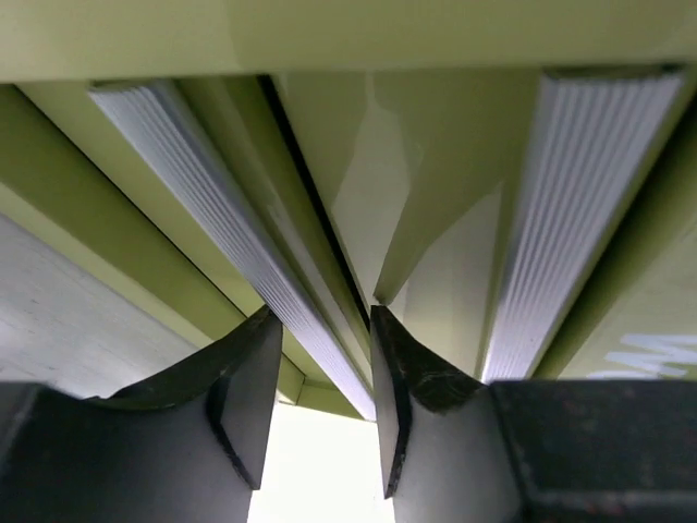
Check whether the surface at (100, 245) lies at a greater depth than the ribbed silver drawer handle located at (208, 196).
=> yes
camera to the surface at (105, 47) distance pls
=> 0.055 m
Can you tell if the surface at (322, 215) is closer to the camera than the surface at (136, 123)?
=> no
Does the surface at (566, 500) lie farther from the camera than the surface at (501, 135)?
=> no
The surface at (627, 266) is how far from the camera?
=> 0.071 m
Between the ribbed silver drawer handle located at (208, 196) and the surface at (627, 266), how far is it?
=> 0.076 m
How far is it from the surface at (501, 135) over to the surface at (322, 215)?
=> 0.051 m
